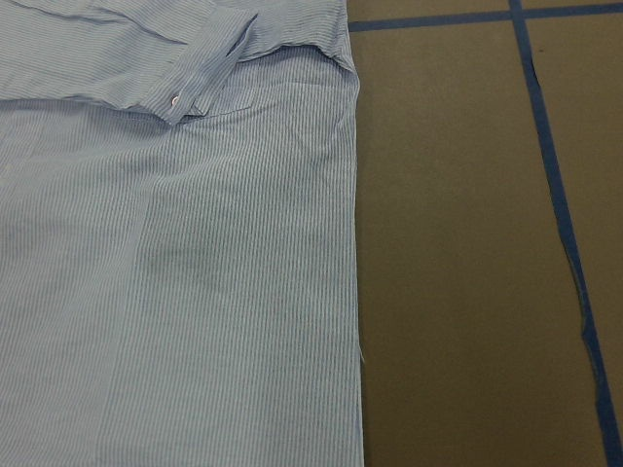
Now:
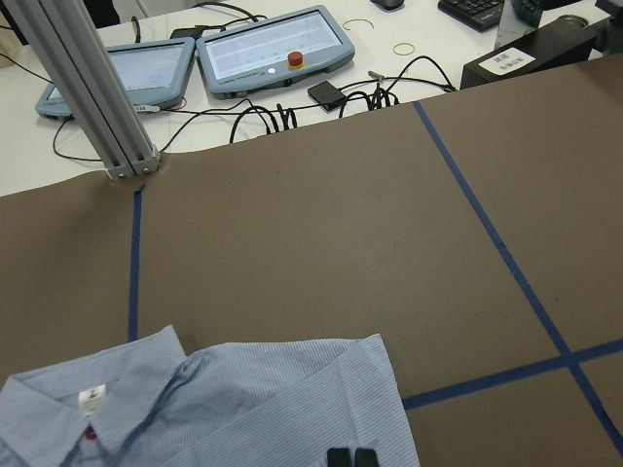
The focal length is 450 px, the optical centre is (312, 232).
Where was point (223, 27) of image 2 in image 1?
out of view
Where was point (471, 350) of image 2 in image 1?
out of view
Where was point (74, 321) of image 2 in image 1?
out of view
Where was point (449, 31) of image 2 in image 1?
out of view
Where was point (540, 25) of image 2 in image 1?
out of view
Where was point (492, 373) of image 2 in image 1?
[429, 15]
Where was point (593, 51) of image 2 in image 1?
out of view
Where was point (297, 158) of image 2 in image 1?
out of view
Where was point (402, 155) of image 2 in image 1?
out of view
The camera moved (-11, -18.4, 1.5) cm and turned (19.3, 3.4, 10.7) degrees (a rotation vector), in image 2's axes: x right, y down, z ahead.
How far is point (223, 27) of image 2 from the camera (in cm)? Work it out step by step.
Same point in image 1: out of view, so can't triangulate
Depth ≈ 103.0 cm
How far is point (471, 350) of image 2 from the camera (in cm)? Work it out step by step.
Same point in image 1: out of view, so can't triangulate
Depth ≈ 41.5 cm
